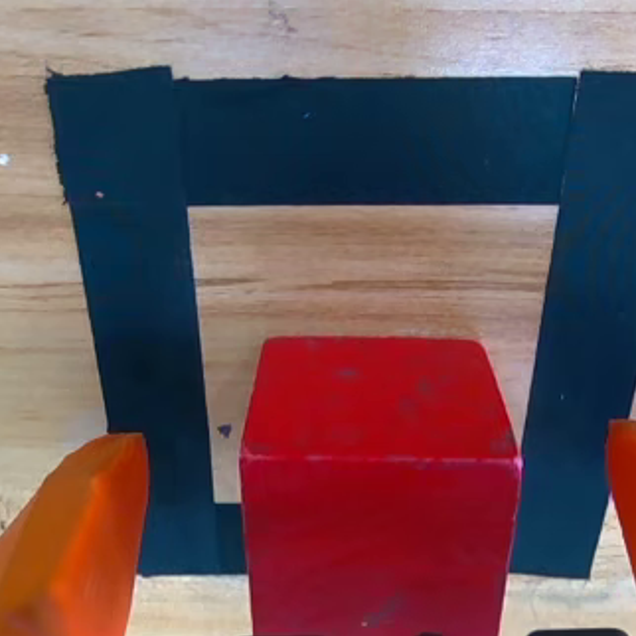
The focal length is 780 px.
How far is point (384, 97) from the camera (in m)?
0.12
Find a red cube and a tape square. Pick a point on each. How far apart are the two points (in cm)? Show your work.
Red cube: pixel (382, 490), depth: about 10.5 cm
Tape square: pixel (133, 311), depth: about 14.0 cm
Difference in the image plane: about 5.1 cm
Depth difference = 14.0 - 10.5 = 3.5 cm
Total distance = sqrt(difference in the image plane^2 + depth difference^2) = sqrt(5.1^2 + 3.5^2) = 6.2 cm
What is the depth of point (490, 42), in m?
0.12
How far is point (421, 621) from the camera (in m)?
0.12
